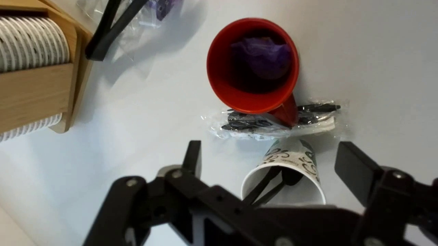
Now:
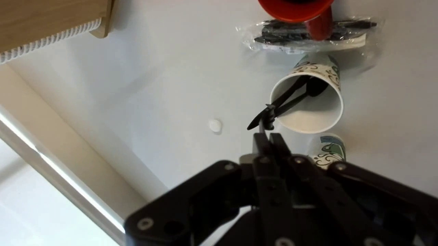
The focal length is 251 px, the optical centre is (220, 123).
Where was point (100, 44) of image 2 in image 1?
[60, 138]
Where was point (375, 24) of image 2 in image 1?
[339, 106]
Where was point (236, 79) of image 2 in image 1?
[207, 168]
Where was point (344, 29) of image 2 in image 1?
[310, 113]
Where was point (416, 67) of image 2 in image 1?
[392, 147]
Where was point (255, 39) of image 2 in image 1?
[222, 126]
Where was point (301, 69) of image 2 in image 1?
[271, 159]
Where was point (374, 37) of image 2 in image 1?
[342, 119]
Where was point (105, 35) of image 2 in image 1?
[66, 130]
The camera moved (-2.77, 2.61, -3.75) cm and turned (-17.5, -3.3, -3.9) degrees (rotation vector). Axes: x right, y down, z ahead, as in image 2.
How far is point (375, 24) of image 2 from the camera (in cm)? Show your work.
Match in image 1: (339, 106)
Lens distortion: small
Corrected for the turn = (339, 106) rotated by (17.5, 3.3, 3.9) degrees = (370, 33)
Shift in y = 33 - 24 = 9 px, too small to triangulate
Depth by eye ≈ 32.6 cm
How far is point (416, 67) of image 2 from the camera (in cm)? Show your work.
Match in image 1: (392, 147)
Lens distortion: small
Corrected for the turn = (392, 147) rotated by (17.5, 3.3, 3.9) degrees = (417, 82)
Shift in y = 82 - 67 = 15 px
Pixels from centre = 82 - 123 = -41 px
Depth = (focal length · move down - pixels from centre · move ahead) / shift = (251 · 2.61 - (-41) · (-3.75)) / 15 = (655.11 - 153.75) / 15 = 501.36 / 15 = 33.4 cm
